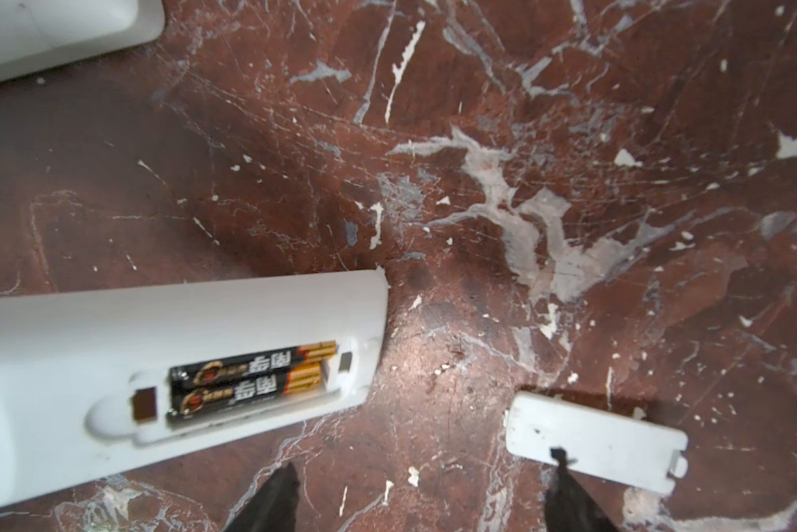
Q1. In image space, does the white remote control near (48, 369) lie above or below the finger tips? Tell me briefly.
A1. The white remote control near (48, 369) appears above the finger tips in the frame.

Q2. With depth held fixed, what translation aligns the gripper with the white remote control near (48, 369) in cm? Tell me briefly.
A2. Move 8 cm to the left and 3 cm up.

